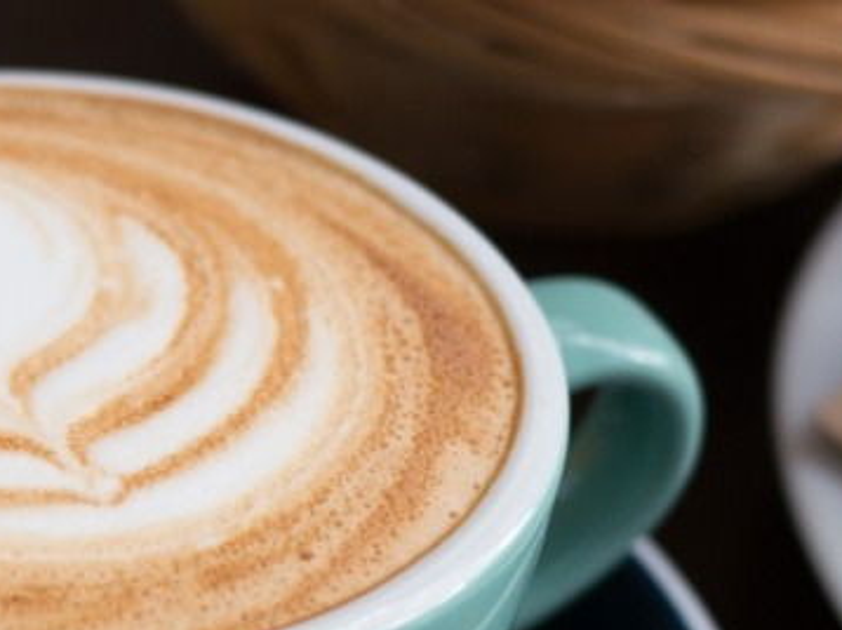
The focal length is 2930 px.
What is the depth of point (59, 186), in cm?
32.0
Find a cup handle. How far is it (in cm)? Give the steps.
Position in the image: (610, 433)
Opposite edges: (591, 584), (629, 297)
Apparent span = sqrt((629 - 591)^2 + (584 - 297)^2) = 290 px
Actual span: about 3.2 cm
Distance = focal length * actual span / apparent span = 2930 * 3.2 / 290 = 32.3 cm
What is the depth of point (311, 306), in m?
0.301
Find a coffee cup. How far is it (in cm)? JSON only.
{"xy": [38, 504], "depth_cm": 27.0}
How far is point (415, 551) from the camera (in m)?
0.267
